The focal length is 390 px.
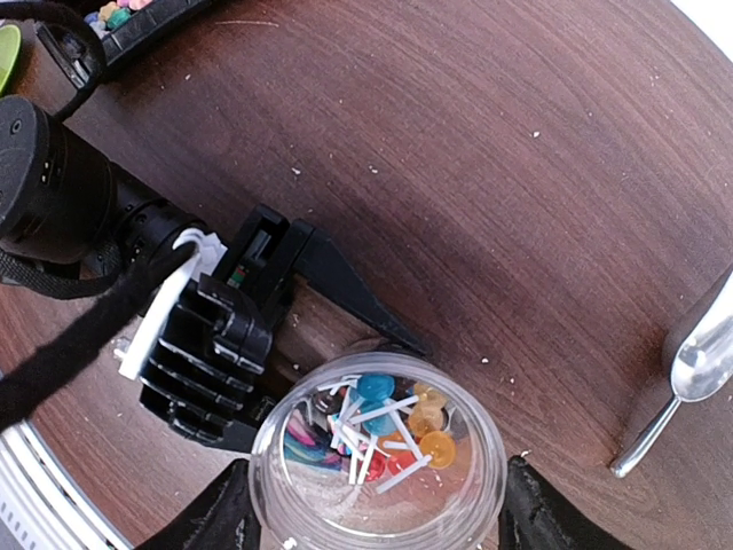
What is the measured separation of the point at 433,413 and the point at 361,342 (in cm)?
8.5

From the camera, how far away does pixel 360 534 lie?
0.097 m

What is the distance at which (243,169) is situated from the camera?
0.759 ft

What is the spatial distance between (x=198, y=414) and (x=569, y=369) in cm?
21.4

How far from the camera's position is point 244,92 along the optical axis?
238 millimetres

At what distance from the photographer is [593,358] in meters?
0.216

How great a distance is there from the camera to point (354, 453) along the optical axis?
0.144m

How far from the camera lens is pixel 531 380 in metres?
0.215

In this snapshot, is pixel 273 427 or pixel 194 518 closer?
pixel 194 518

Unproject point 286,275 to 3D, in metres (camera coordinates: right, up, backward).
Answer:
(-0.035, -0.001, -0.156)

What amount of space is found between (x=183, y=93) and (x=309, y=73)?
0.094 meters

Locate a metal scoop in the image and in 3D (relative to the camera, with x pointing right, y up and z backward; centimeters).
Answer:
(696, 369), at (21.7, -6.5, -19.1)

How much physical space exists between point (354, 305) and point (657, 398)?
22.6 cm

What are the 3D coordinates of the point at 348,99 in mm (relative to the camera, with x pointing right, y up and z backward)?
(-15, 113, -237)

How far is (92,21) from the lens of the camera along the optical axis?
236 mm

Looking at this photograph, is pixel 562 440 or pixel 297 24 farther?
pixel 297 24

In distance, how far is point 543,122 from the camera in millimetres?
235

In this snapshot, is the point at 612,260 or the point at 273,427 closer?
the point at 273,427
